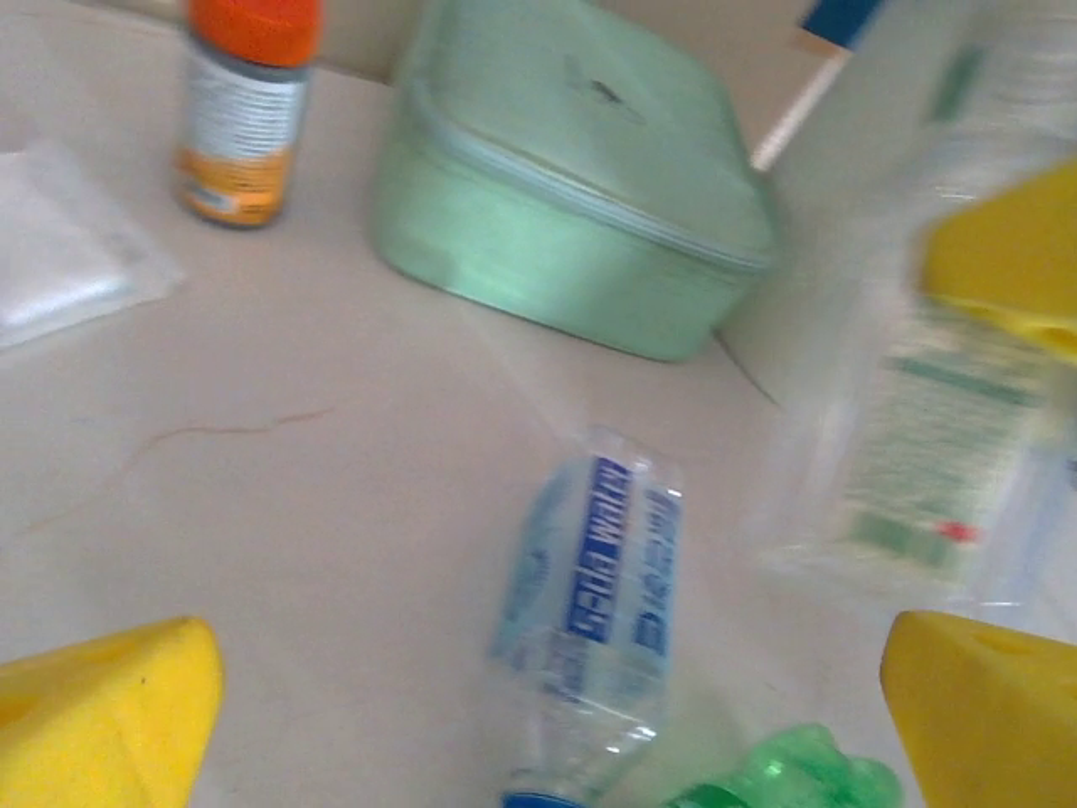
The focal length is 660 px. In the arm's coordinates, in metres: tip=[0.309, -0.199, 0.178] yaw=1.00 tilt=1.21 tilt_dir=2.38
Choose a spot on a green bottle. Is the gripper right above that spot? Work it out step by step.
Green bottle: at (798, 770)
Going straight down, the gripper lands: below the image
Error right in the image ≈ 0.158 m
Error up in the image ≈ 0.021 m
Image right, in the arm's axes = (cos(yaw), sin(yaw)) = (cos(1.00), sin(1.00)) = (0.540, 0.841)
Image up, in the arm's axes = (-sin(yaw), cos(yaw)) = (-0.841, 0.540)
Move = error right · image right + error up · image up = 0.158 · (0.540, 0.841) + 0.021 · (-0.841, 0.540) = (0.068, 0.144) m
Target = tip + move = (0.309, -0.199) + (0.068, 0.144) = (0.377, -0.055) m
Distance to move = √(0.068² + 0.144²) = 0.159 m
Lined up (within 0.02 m)? 0.159 ≥ 0.02, so no
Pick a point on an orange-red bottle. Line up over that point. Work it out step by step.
Orange-red bottle: at (253, 46)
Going straight down, the gripper lands: below the image
Error right in the image ≈ -0.100 m
Error up in the image ≈ 0.242 m
Image right, in the arm's axes = (cos(yaw), sin(yaw)) = (cos(1.00), sin(1.00)) = (0.540, 0.841)
Image up, in the arm's axes = (-sin(yaw), cos(yaw)) = (-0.841, 0.540)
Move = error right · image right + error up · image up = -0.100 · (0.540, 0.841) + 0.242 · (-0.841, 0.540) = (-0.258, 0.047) m
Target = tip + move = (0.309, -0.199) + (-0.258, 0.047) = (0.051, -0.152) m
Distance to move = √((-0.258)² + 0.047²) = 0.262 m
Already lined up (within 0.02 m)? 0.262 ≥ 0.02, so no
